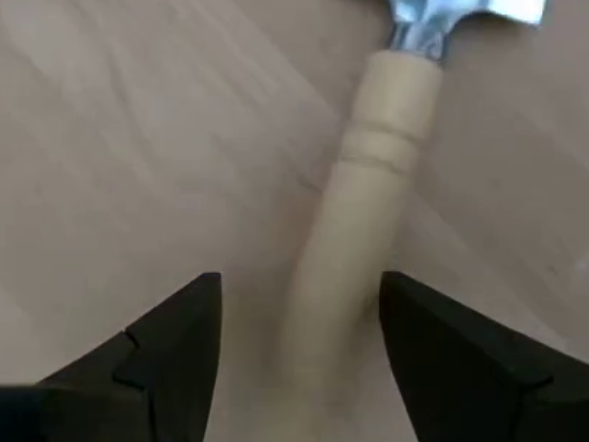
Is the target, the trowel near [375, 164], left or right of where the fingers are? right
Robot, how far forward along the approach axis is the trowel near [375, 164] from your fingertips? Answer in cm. 1.0
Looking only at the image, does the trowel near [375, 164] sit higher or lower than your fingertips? higher
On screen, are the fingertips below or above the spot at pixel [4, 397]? above
